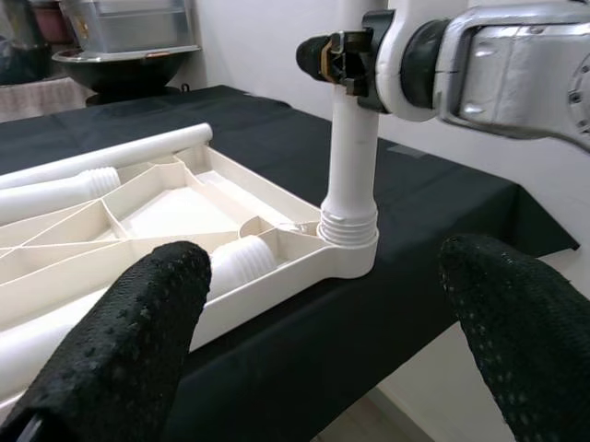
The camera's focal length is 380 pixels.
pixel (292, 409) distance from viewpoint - 28.3 centimeters.
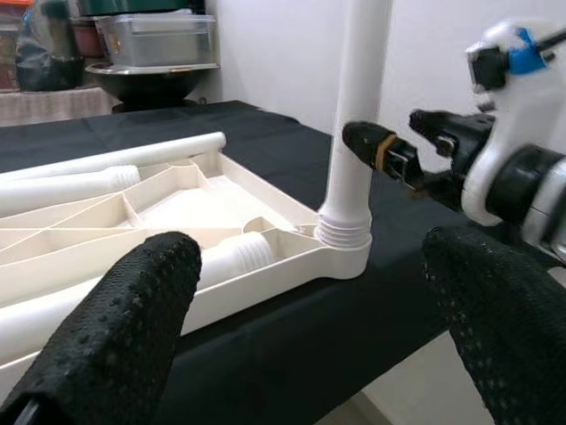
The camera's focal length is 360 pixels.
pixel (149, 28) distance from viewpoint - 97.2 centimeters.
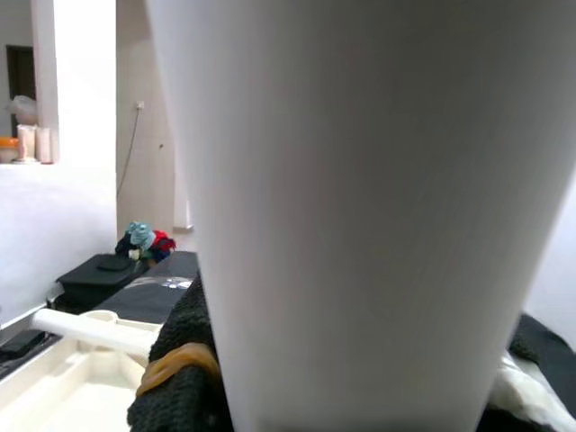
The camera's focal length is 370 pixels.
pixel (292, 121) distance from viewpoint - 4.2 centimeters.
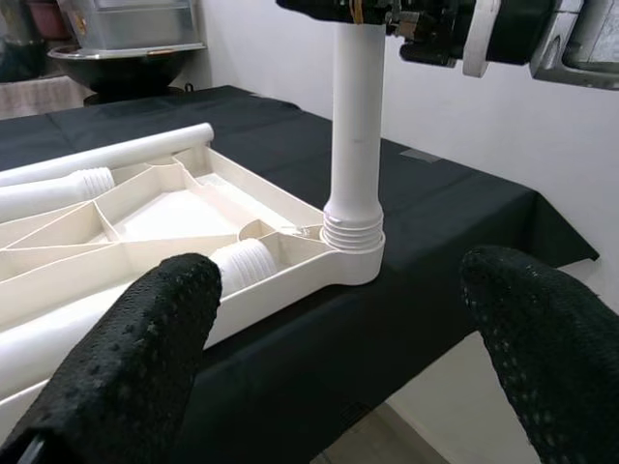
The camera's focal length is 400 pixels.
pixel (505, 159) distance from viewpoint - 51.3 centimeters.
